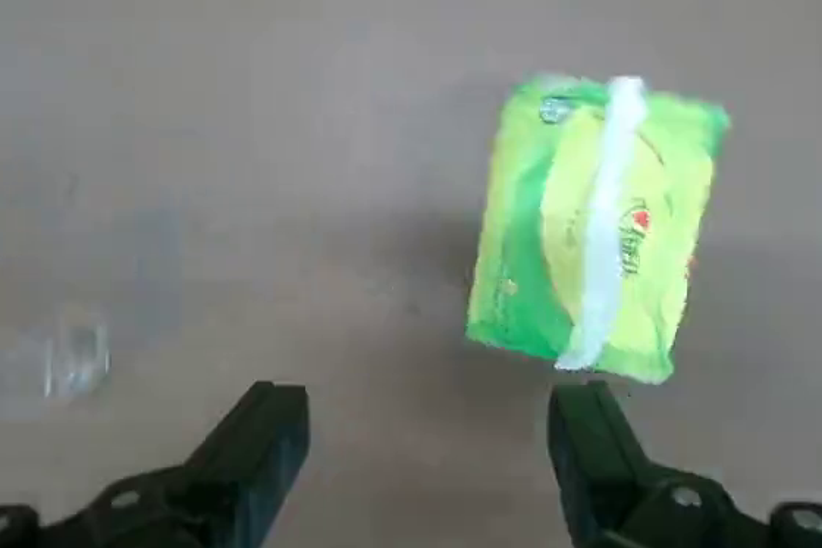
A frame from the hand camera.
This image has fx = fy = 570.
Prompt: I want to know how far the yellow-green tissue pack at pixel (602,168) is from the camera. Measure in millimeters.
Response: 236mm

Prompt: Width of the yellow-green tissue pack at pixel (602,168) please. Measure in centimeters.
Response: 9.9cm

